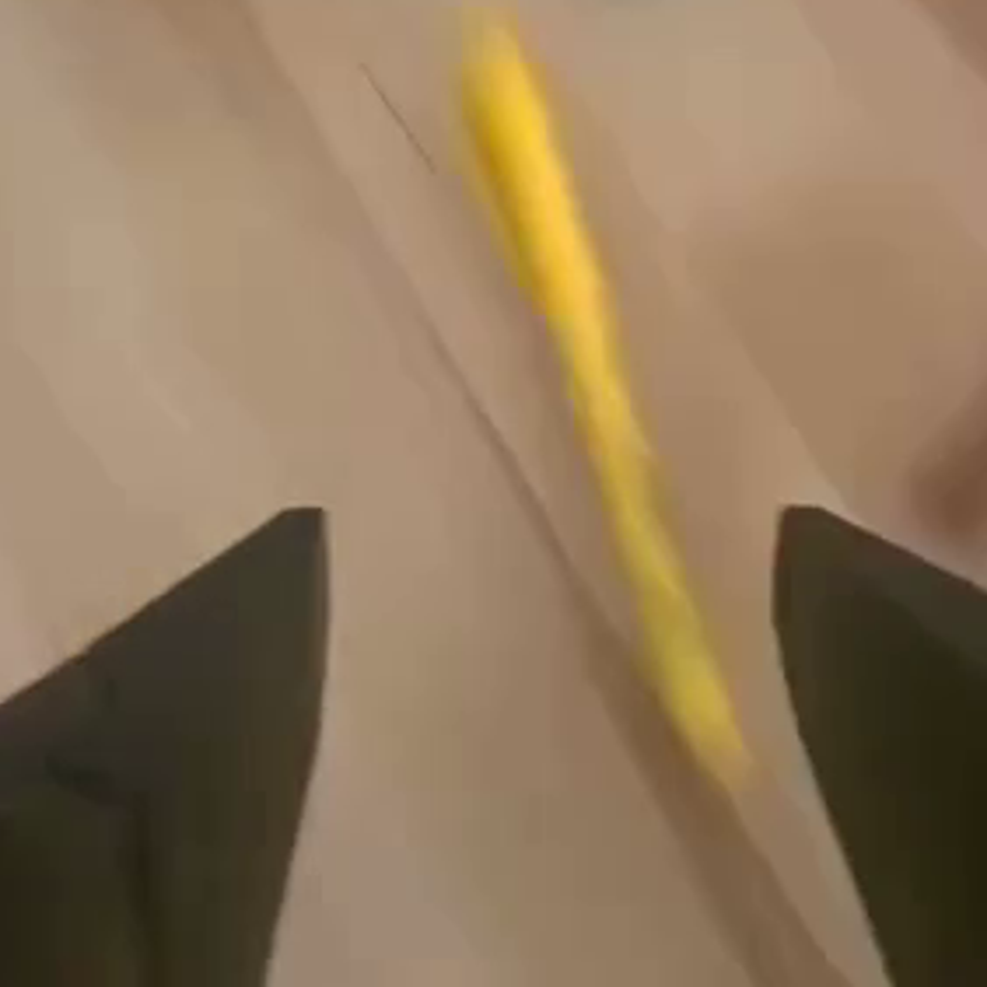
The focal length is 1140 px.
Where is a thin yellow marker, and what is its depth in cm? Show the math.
Pixel: (593, 393)
Opposite edges: (474, 20), (732, 794)
Size in the image = √((732 - 474)² + (794 - 20)²) = 816 px
Physical size ≈ 15.2 cm
Depth = focal length · physical size / size in the image = 1140 · 15.2 / 816 = 21.2 cm
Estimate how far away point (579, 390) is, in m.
0.203
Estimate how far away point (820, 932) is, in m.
0.182
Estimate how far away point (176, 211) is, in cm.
22.7
